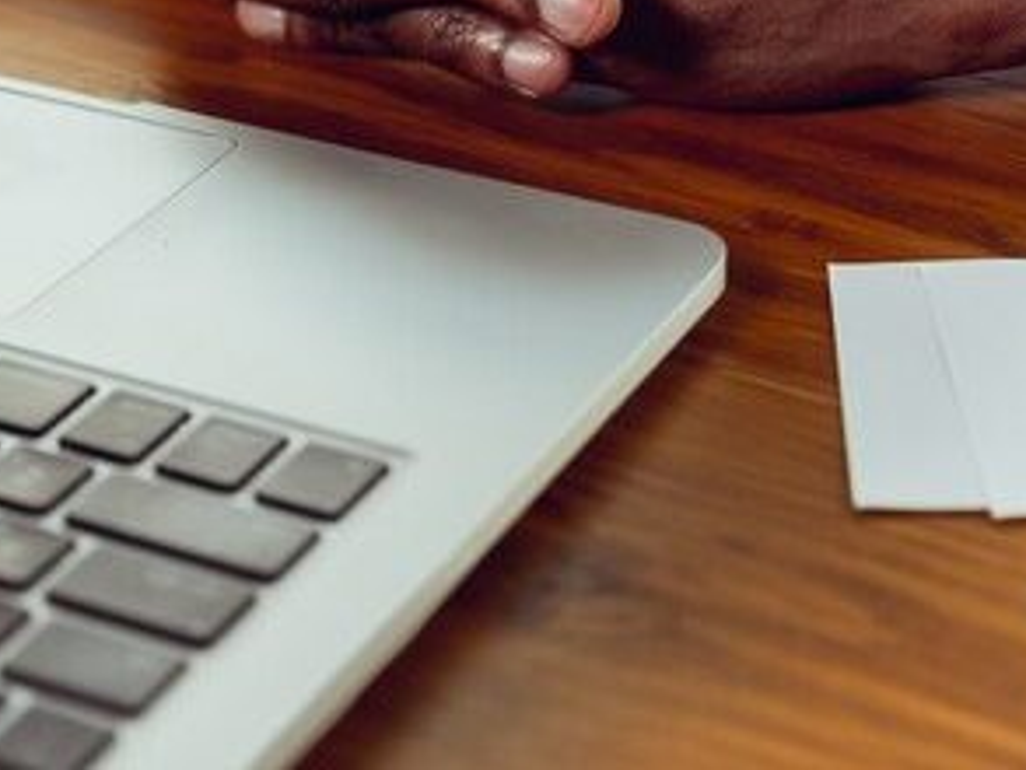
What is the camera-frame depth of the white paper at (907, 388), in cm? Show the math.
Opposite edges: (891, 262), (919, 514)
Real span parallel to the image plane: about 5.4 cm
Apparent span = sqrt((919 - 891)^2 + (514 - 262)^2) = 254 px
Focal length: about 2710 px
Distance = focal length * real span / apparent span = 2710 * 5.4 / 254 = 57.6 cm
